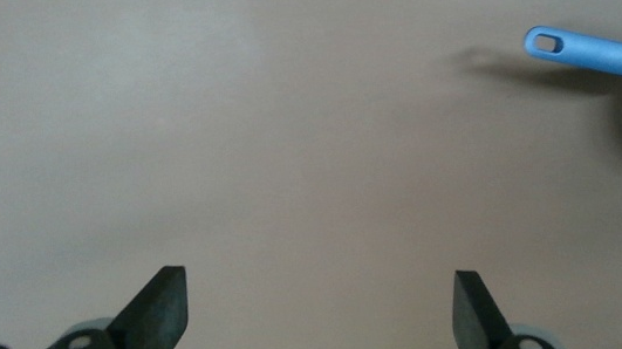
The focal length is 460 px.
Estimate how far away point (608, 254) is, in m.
0.571
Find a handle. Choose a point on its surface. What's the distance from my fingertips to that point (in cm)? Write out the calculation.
Where the fingertips would meet: at (320, 296), depth: about 16.4 cm
Handle: at (603, 55), depth: about 42.5 cm
Ahead = object depth - fingertip depth = 42.5 - 16.4 = 26.1 cm
Right of the fingertips: about 25.0 cm
Down from the fingertips: about -12.7 cm
Straight-line distance = sqrt(ahead^2 + right^2 + down^2) = sqrt(26.1^2 + 25.0^2 + (-12.7)^2) = 38.3 cm
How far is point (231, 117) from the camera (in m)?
0.540
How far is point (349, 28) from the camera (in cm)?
51.7
